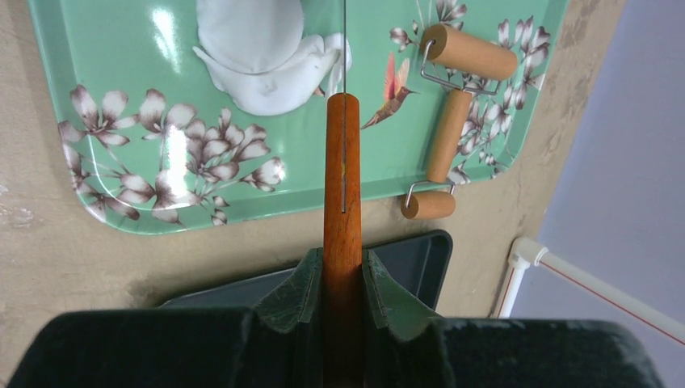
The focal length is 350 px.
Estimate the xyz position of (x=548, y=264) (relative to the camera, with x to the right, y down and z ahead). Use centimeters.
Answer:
(29.9, 9.9, 52.3)

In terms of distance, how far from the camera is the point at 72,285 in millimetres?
238

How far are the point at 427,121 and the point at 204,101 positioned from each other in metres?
0.212

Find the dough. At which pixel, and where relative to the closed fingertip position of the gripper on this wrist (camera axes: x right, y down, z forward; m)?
(259, 48), offset (-0.058, -0.126, 0.084)

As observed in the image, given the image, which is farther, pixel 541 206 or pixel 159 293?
pixel 541 206

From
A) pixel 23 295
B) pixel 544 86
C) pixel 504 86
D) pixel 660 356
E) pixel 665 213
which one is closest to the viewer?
pixel 23 295

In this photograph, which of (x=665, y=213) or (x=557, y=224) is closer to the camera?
(x=665, y=213)

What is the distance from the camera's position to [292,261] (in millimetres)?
335

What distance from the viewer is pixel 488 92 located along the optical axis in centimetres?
35.8

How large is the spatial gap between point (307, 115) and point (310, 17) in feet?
0.229

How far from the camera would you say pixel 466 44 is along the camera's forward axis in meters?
0.301

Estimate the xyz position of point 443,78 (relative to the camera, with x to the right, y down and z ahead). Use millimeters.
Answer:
(91, -116, 339)

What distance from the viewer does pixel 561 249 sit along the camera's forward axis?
604 millimetres

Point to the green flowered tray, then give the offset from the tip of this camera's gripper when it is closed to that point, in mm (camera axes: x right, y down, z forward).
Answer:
[97, 48], offset (-138, -110, 45)

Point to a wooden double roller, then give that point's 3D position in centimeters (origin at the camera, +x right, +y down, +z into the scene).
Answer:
(448, 121), at (9.6, -7.5, 33.9)

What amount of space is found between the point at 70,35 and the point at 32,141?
2.50 inches

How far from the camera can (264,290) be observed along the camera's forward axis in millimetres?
328

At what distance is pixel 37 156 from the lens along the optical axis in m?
0.200

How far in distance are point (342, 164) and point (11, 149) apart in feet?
0.647

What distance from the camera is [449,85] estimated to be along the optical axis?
322 mm
